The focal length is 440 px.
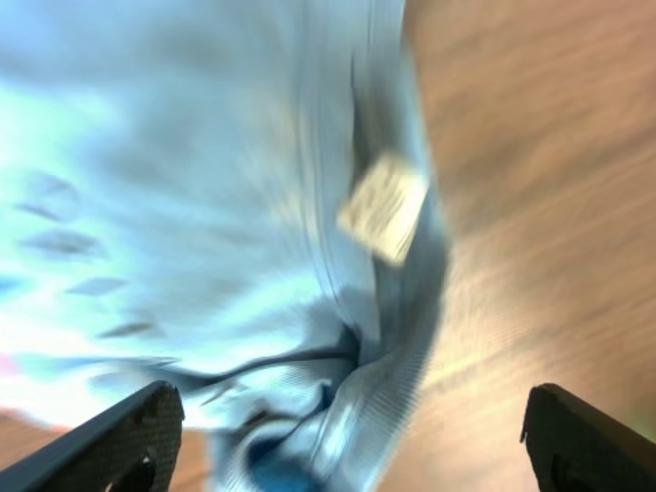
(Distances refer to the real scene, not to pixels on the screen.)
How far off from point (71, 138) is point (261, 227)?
7.6 centimetres

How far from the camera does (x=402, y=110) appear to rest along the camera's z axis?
165 millimetres

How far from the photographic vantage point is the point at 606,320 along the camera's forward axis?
0.227 meters

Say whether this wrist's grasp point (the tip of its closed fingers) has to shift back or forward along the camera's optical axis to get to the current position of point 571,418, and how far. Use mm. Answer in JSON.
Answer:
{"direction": "back", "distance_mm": 21}

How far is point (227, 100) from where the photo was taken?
161 millimetres

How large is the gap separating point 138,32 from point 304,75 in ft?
0.180

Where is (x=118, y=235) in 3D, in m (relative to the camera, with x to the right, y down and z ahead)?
(-0.086, -0.004, 0.187)

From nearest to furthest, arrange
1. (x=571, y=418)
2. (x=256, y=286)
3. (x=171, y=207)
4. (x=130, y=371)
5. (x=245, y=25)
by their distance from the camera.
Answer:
(x=571, y=418)
(x=245, y=25)
(x=171, y=207)
(x=256, y=286)
(x=130, y=371)

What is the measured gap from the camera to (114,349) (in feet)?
0.717

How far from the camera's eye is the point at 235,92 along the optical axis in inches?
6.30

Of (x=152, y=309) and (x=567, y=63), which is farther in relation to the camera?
(x=152, y=309)

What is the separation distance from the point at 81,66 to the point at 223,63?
0.153ft

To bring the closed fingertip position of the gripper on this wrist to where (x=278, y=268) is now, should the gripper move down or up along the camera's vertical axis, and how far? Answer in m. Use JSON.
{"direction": "up", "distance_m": 0.024}

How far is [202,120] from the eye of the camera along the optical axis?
0.164 meters

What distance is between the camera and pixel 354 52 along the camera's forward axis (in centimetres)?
15.4

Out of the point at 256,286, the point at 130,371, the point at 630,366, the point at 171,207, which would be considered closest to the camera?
the point at 171,207

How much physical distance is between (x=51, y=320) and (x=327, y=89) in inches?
6.37

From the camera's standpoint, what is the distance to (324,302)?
21.0 centimetres

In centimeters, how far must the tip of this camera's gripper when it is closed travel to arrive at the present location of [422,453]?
21.5

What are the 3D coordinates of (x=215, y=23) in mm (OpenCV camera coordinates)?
(-36, -72, 146)

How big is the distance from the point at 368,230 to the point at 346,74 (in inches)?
2.50

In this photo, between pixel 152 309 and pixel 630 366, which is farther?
pixel 630 366

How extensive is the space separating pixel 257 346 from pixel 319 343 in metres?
0.031

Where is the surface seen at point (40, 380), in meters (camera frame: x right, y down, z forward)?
(-0.142, 0.067, 0.227)

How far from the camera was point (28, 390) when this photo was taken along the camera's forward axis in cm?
23.0

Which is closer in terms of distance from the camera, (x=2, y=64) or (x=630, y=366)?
(x=2, y=64)

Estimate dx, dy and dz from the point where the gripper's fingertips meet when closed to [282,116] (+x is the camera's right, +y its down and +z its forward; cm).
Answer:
(-2.2, -8.2, 7.1)
